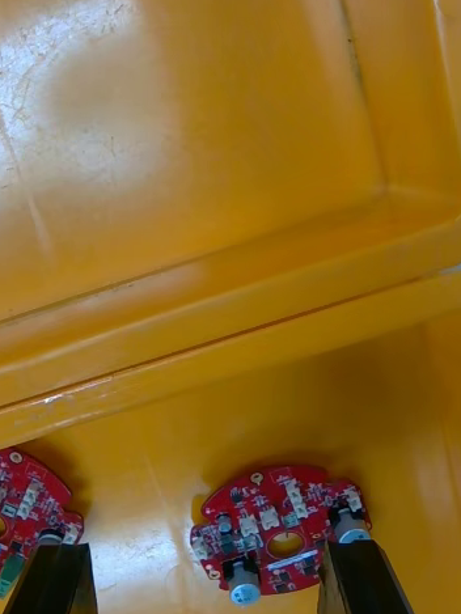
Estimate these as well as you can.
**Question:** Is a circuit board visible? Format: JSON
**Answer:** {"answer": true}

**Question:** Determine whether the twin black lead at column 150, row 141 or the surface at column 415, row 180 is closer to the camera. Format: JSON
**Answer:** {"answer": null}

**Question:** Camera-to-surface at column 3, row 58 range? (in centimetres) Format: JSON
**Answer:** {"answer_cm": 21}

